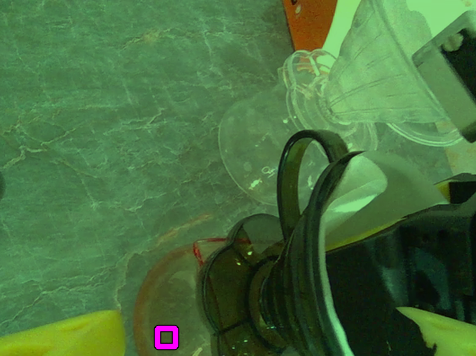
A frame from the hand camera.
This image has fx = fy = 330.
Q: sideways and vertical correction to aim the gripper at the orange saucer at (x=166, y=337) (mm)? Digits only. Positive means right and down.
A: (-59, 105)
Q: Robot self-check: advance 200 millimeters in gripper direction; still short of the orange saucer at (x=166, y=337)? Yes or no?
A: no
